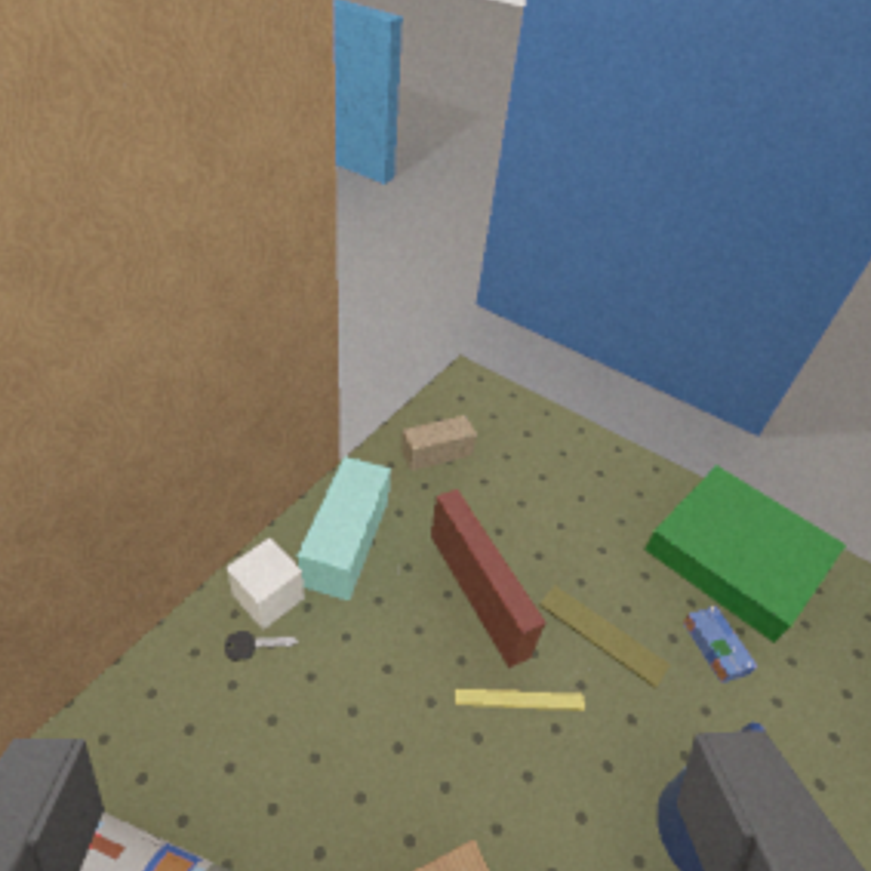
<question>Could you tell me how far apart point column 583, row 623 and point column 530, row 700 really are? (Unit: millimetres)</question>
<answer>82</answer>
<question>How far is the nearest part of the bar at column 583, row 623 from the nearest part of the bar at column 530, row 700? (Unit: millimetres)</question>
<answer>43</answer>
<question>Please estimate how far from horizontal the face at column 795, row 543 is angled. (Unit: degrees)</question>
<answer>0</answer>
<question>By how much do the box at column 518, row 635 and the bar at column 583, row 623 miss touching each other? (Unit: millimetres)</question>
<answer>32</answer>
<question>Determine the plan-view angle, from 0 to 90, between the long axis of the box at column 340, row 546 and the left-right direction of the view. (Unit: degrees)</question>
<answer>76</answer>
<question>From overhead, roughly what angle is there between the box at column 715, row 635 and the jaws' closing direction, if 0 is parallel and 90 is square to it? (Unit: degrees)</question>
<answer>74</answer>
